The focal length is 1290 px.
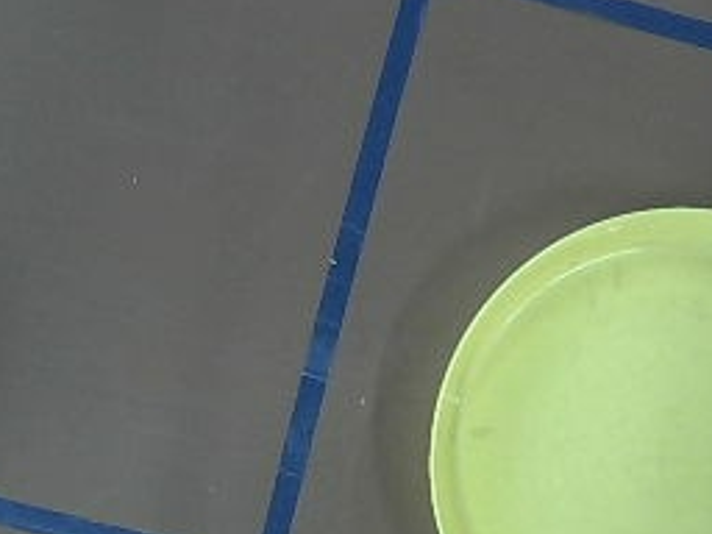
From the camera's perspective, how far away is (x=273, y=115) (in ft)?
1.587

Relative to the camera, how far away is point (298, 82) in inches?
19.14

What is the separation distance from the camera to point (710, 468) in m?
0.492

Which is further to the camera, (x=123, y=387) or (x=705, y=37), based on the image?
(x=705, y=37)

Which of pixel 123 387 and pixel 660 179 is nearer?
pixel 123 387

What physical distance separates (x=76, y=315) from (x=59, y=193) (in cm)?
4.5

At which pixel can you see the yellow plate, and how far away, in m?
[682,457], 0.490 m

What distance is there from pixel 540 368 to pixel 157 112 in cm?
17.0

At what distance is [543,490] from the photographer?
1.578 feet

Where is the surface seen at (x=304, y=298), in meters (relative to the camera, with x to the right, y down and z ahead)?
(-0.019, 0.012, 0.479)

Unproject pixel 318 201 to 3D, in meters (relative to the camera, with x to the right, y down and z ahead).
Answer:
(-0.014, -0.024, 0.483)

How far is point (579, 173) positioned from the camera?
499mm

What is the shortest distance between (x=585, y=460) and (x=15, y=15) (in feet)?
0.874

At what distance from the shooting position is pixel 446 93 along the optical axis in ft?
1.621

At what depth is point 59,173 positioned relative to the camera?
47.0 centimetres

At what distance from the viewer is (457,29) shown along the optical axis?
49.7 centimetres

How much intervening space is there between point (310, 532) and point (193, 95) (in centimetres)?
16.7

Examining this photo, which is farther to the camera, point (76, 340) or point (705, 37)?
point (705, 37)
